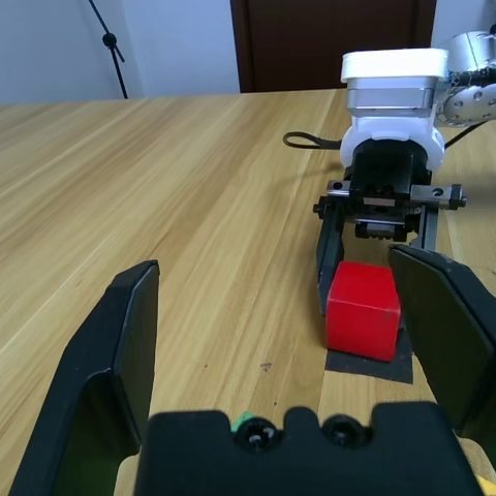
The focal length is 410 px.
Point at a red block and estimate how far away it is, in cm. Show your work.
Location: (363, 315)
Edges: (357, 354), (370, 265)
Size in pixels = √((370 − 357)² + (354 − 265)²) = 90 px
Physical size ≈ 5.4 cm
Distance from the camera = focal length × physical size / size in pixels = 410 × 5.4 / 90 = 24.6 cm
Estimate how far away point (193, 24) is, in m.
1.628
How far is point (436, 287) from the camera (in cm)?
9.5
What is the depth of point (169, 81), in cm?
180.8
